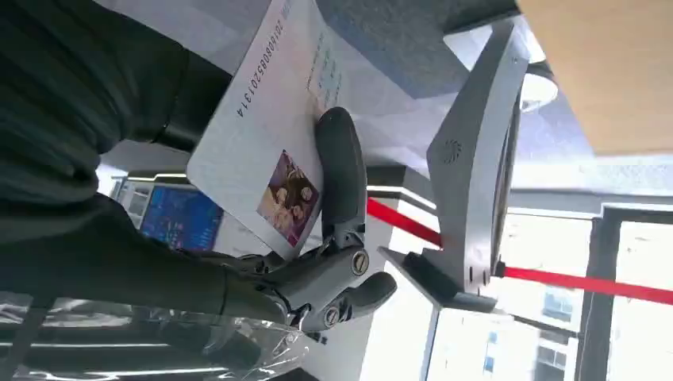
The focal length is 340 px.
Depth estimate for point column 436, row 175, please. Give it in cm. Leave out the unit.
122.9
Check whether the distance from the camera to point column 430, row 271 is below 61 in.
yes
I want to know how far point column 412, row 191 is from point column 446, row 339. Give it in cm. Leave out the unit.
161.2
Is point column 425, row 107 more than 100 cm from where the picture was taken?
yes
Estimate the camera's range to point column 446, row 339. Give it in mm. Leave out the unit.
3521
